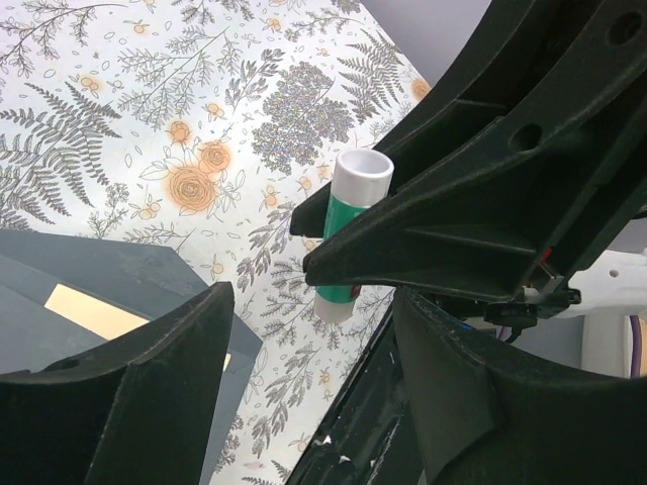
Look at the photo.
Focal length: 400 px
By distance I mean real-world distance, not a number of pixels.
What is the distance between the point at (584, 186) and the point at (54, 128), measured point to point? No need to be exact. 36 centimeters or so.
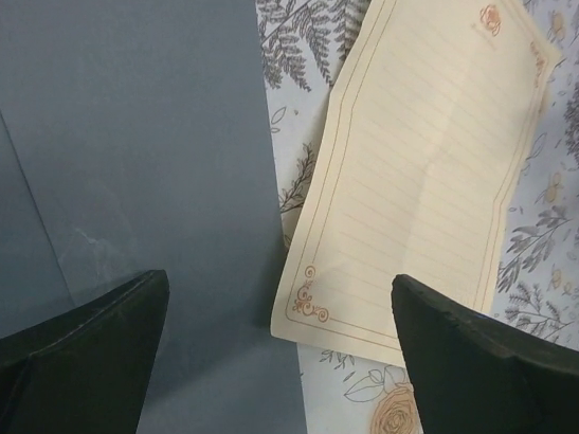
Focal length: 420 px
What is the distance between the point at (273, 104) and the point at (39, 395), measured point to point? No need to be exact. 13 centimeters or so.
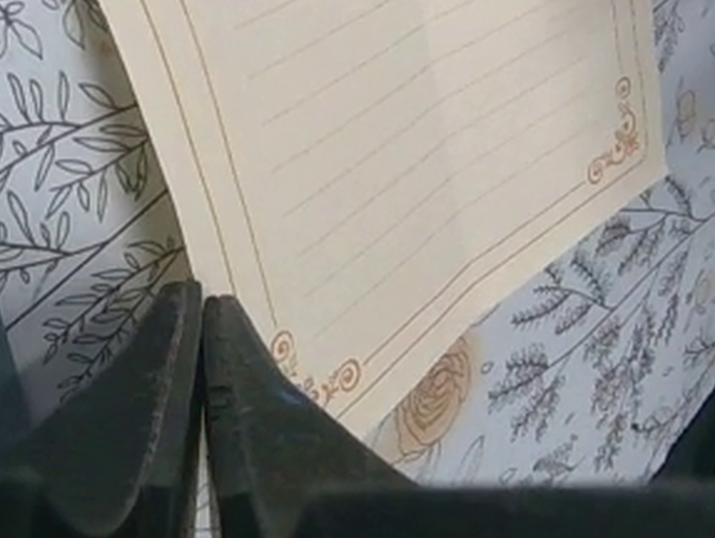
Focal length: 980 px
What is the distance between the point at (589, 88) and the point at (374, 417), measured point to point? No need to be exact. 10 centimeters or so.
